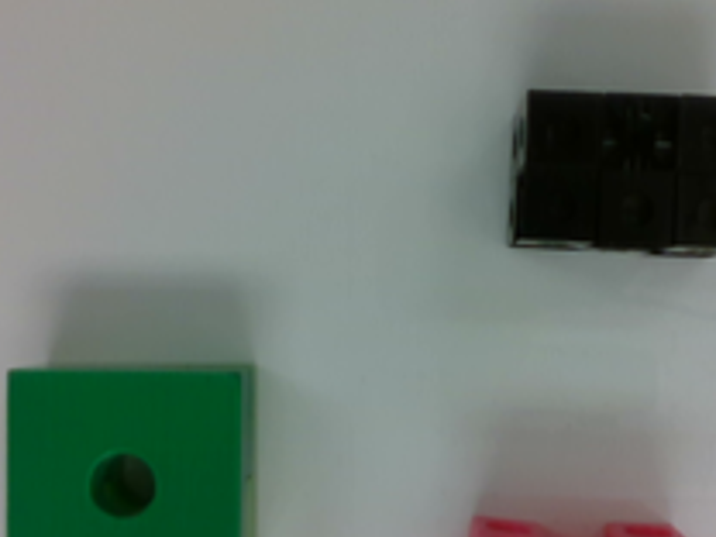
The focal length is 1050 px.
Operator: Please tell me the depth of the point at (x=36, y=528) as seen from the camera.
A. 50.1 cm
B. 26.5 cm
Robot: B
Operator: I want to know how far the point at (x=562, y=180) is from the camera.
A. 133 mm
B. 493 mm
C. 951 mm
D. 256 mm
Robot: D
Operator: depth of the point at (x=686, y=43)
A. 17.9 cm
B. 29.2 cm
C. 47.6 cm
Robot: B
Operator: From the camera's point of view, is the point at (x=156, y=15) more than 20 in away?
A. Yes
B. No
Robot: B
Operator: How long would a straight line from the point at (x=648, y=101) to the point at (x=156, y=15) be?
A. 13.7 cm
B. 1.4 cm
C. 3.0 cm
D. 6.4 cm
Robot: A
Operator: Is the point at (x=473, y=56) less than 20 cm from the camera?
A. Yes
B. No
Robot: B
